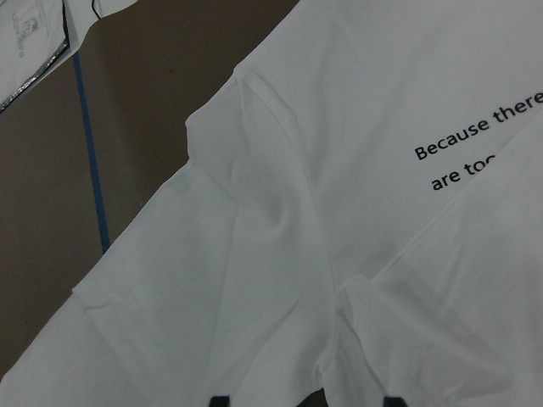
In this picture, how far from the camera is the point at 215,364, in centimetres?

29.2 cm.

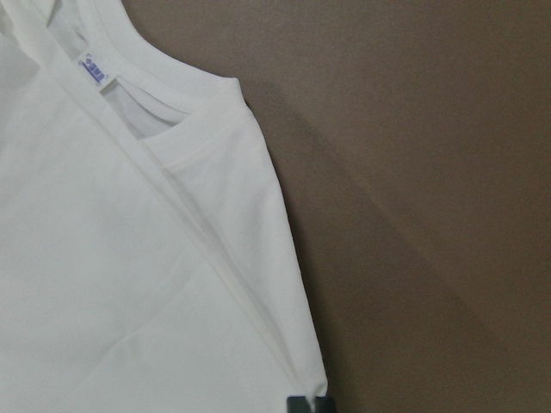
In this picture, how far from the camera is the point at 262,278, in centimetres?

19.1 cm.

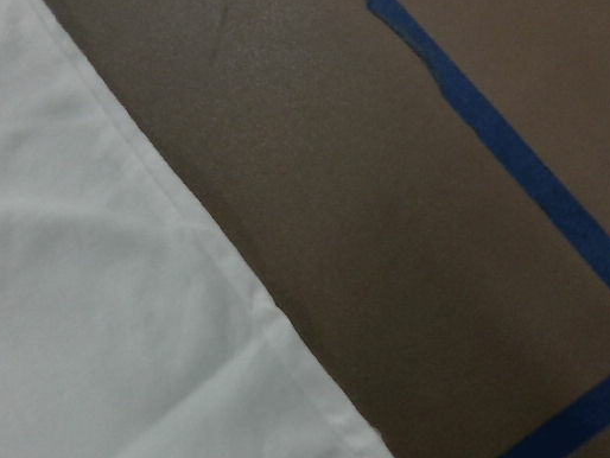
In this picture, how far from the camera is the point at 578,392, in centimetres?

15.2 cm.

